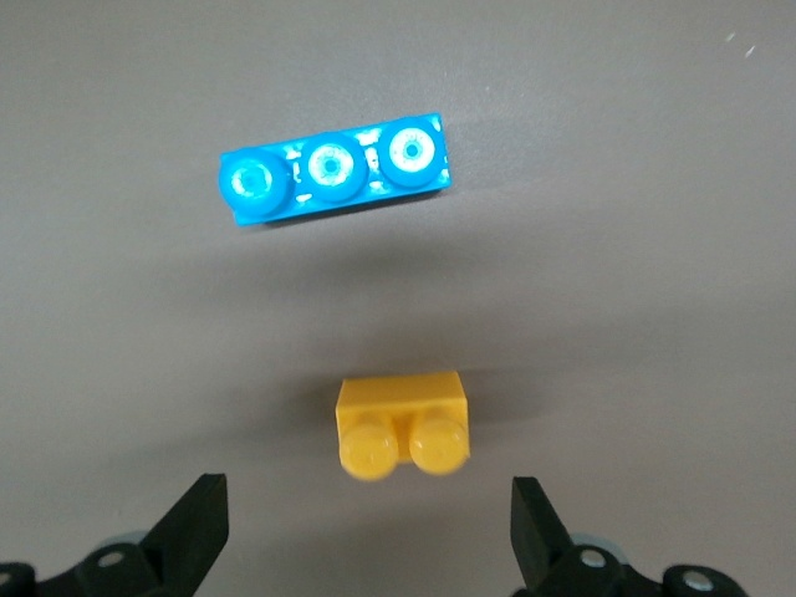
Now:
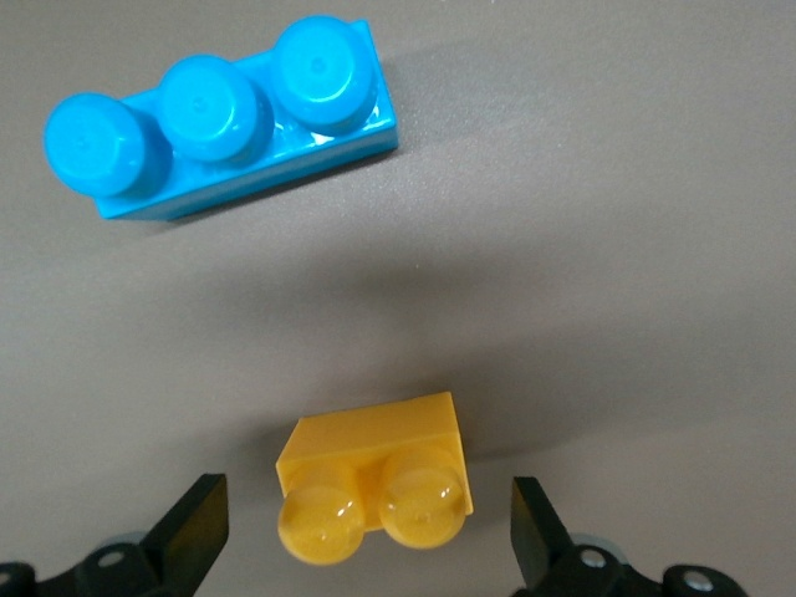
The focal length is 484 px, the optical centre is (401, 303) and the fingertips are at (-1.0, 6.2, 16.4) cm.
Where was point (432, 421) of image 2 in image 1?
[445, 390]
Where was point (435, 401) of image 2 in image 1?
[447, 377]
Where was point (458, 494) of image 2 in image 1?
[464, 441]
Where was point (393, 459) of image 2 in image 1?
[419, 413]
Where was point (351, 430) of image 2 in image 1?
[386, 391]
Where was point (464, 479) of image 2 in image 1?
[467, 432]
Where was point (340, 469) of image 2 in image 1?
[381, 416]
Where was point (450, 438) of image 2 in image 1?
[459, 403]
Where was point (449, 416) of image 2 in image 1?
[458, 388]
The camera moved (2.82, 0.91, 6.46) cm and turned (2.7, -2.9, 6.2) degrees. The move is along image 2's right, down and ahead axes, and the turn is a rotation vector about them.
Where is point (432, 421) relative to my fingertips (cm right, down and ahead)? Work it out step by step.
In image 1: (445, 390)
Lens distortion: small
Corrected for the turn = (445, 390) rotated by (-2.7, 2.9, -6.2) degrees = (481, 408)
Parallax in x = 481 − 432 = 49 px
Pixels from centre = 481 − 401 = 80 px
Depth = (focal length × move right − pixels from centre × move ahead) / parallax = (484 × 2.82 − 80 × 6.46) / 49 = (1364.88 − 516.8) / 49 = 848.08 / 49 = 17.3 cm
Right of the camera = (x − centre x) × depth / focal length = (432 − 401) × 17.3 / 484 = 1.1 cm
Down from the camera = (y − centre y) × depth / focal length = (421 − 303) × 17.3 / 484 = 4.2 cm
Offset = (right, down, depth) − fingertips = (1.1, 4.2, 17.3) − (-1.0, 6.2, 16.4) = (2.1, -2.0, 0.9) cm
Between the fingers? no
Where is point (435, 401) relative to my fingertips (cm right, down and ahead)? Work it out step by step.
In image 1: (447, 377)
Lens distortion: small
Corrected for the turn = (447, 377) rotated by (-2.7, 2.9, -6.2) degrees = (481, 394)
Parallax in x = 481 − 435 = 46 px
Pixels from centre = 481 − 401 = 80 px
Depth = (focal length × move right − pixels from centre × move ahead) / parallax = (484 × 2.82 − 80 × 6.46) / 46 = (1364.88 − 516.8) / 46 = 848.08 / 46 = 18.4 cm
Right of the camera = (x − centre x) × depth / focal length = (435 − 401) × 18.4 / 484 = 1.3 cm
Down from the camera = (y − centre y) × depth / focal length = (401 − 303) × 18.4 / 484 = 3.7 cm
Offset = (right, down, depth) − fingertips = (1.3, 3.7, 18.4) − (-1.0, 6.2, 16.4) = (2.3, -2.5, 2.0) cm
Between the fingers? no
